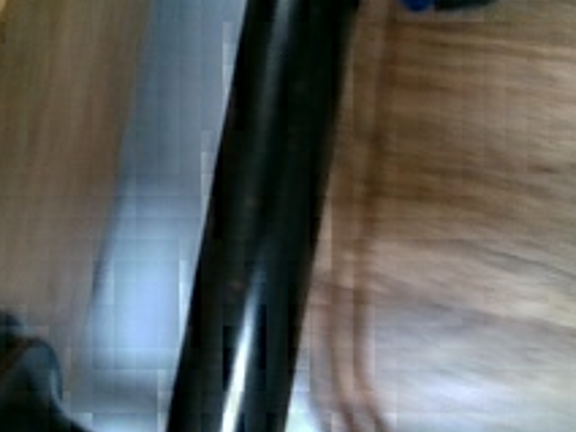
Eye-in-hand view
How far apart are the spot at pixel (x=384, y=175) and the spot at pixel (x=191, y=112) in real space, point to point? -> Approx. 5.6 cm.
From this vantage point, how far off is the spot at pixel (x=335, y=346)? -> Approx. 21.8 cm.
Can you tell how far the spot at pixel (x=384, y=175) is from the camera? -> Approx. 22.2 cm.
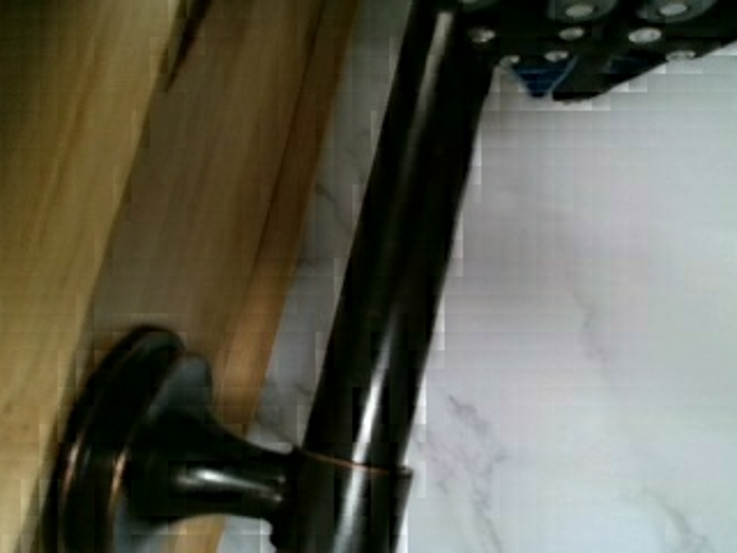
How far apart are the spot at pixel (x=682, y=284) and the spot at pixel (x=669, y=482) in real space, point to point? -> Approx. 6.4 cm.
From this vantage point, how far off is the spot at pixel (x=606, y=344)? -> Approx. 22.9 cm.
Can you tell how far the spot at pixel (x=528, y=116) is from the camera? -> Approx. 24.4 cm.
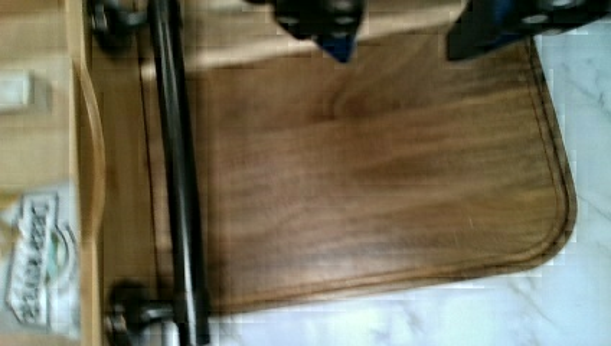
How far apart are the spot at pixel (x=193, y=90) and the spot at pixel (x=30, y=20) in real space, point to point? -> Approx. 16.2 cm.
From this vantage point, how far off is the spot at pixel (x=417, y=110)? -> Approx. 38.2 cm.
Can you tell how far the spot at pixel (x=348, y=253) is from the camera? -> Approx. 36.5 cm.
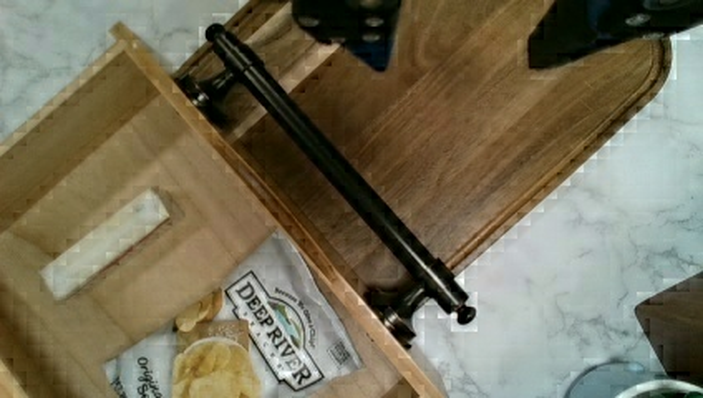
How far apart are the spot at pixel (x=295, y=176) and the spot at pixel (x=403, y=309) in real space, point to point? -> Approx. 16.3 cm.
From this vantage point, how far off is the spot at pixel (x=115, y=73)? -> Approx. 39.2 cm.
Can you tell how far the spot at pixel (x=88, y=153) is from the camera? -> Approx. 45.3 cm.
